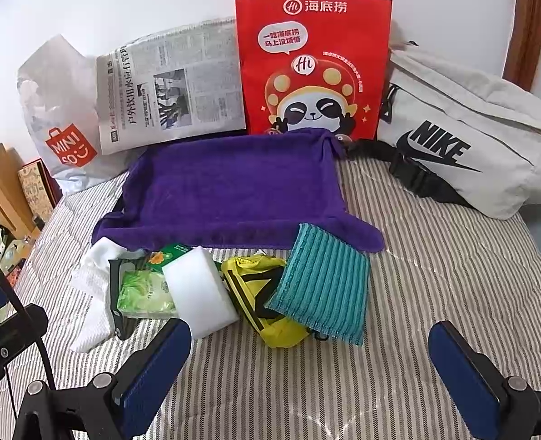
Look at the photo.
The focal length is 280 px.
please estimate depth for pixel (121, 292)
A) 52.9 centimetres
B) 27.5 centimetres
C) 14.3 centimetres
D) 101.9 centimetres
B) 27.5 centimetres
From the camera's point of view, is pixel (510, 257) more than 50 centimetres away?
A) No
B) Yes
A) No
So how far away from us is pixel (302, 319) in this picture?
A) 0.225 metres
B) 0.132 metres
A) 0.225 metres
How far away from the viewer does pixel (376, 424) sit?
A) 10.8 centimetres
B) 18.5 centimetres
B) 18.5 centimetres
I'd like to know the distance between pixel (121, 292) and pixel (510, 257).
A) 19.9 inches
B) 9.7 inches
A) 19.9 inches
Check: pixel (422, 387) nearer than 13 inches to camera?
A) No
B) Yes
B) Yes
